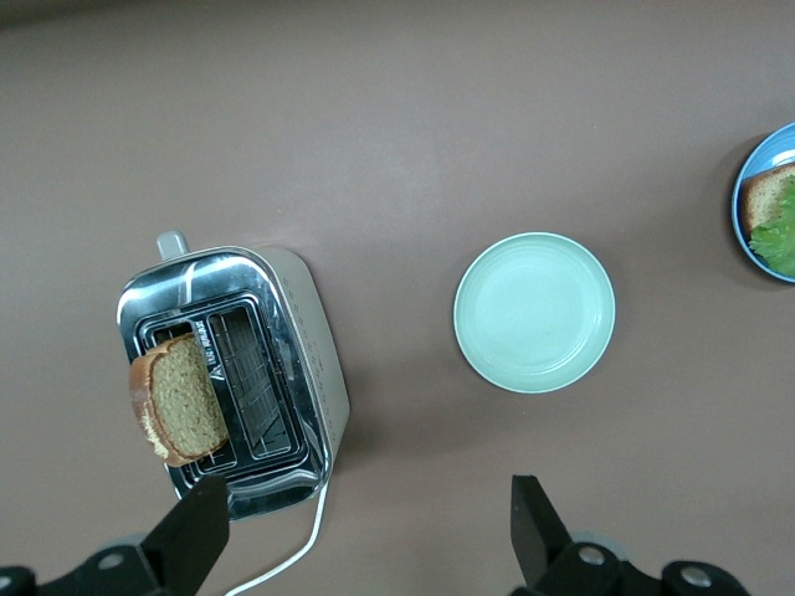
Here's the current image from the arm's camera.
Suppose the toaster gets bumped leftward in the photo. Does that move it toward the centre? no
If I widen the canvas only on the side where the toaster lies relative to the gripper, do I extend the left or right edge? left
